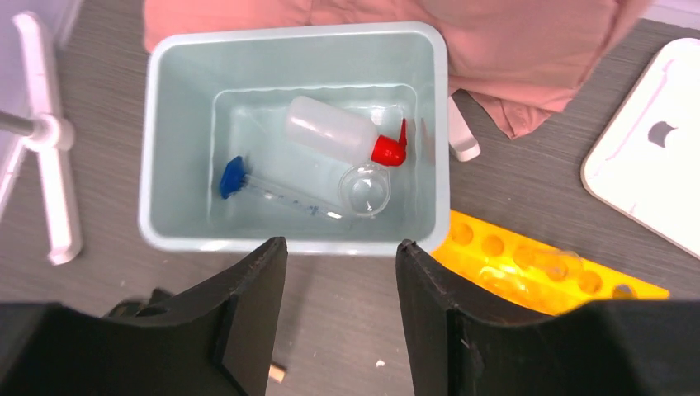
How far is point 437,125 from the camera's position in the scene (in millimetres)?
315

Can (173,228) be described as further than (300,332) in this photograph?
No

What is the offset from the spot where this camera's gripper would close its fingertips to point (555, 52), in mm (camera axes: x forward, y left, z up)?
(98, -150, 123)

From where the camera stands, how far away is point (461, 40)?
0.998ft

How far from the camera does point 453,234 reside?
35.8 centimetres

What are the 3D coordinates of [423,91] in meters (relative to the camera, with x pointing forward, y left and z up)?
(0.380, -0.082, 0.119)

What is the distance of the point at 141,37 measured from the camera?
0.519 metres

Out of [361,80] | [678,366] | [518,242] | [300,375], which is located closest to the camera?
[678,366]

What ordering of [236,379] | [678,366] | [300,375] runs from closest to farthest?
[678,366] < [236,379] < [300,375]

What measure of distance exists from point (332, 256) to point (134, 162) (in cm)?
31.2

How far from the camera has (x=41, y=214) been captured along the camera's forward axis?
0.514 metres

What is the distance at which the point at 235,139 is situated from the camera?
484mm

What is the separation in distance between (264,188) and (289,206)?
1.60 inches

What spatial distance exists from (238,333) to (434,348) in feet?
0.151

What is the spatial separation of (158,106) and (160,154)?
0.047 metres

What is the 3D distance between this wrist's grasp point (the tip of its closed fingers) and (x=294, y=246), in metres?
0.179

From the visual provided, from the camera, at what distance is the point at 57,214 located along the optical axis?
48.9 cm

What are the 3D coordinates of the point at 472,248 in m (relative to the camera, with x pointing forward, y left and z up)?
(0.354, -0.126, -0.046)

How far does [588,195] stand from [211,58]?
463 millimetres

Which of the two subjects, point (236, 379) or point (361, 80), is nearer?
point (236, 379)

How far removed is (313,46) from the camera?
13.83 inches

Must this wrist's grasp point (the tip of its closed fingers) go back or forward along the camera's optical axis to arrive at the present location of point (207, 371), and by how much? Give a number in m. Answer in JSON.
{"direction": "back", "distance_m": 0.083}

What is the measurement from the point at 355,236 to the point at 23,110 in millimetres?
533

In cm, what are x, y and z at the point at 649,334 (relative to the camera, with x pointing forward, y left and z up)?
(3.2, -2.7, -1.2)

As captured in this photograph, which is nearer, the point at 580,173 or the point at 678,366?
the point at 678,366

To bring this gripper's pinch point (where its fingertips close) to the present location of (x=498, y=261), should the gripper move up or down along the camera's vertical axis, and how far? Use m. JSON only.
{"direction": "down", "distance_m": 0.040}

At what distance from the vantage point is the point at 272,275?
120mm
